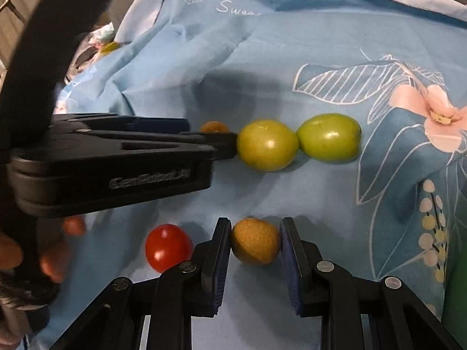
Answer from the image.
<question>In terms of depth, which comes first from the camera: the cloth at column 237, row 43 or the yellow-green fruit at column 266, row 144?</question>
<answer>yellow-green fruit</answer>
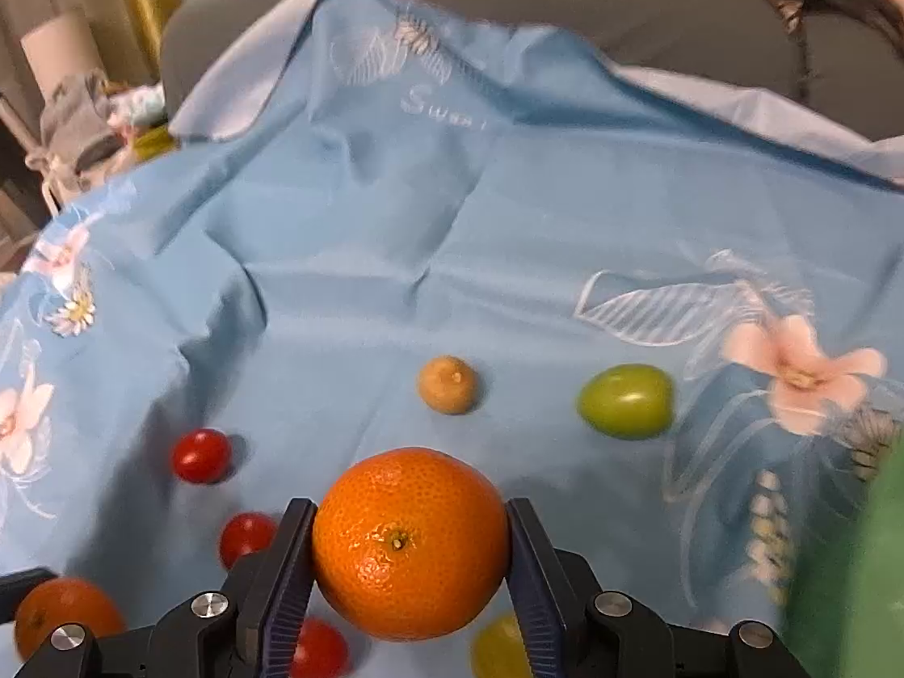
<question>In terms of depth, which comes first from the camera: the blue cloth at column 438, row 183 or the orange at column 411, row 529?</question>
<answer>orange</answer>
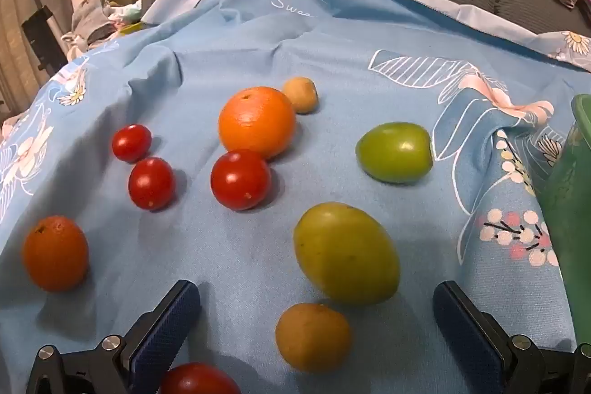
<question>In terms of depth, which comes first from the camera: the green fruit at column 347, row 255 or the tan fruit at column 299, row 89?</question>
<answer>green fruit</answer>
